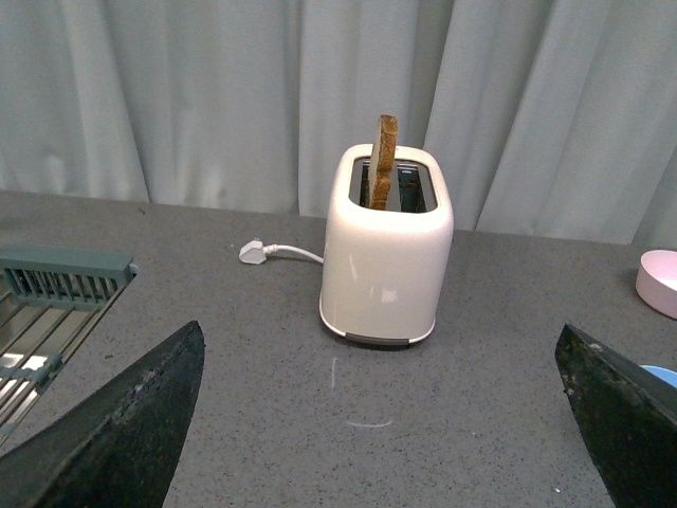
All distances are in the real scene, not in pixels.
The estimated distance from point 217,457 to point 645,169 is 70.5 centimeters.
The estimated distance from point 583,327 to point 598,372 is 52.4 centimeters.
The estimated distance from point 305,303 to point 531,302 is 30.7 centimeters.
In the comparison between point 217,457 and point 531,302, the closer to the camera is point 217,457.
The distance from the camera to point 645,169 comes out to 63.5 centimeters.
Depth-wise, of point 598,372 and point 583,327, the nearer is point 598,372.
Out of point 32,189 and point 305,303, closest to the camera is point 305,303.
